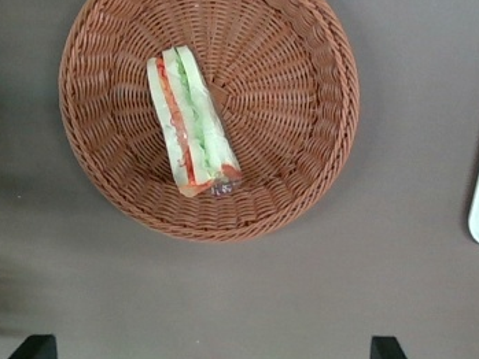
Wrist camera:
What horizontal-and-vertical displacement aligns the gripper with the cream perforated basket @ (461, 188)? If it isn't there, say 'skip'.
skip
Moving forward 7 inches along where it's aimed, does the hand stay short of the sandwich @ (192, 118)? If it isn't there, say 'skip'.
yes
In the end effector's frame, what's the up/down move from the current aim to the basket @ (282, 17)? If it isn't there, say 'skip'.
up 5.7 inches
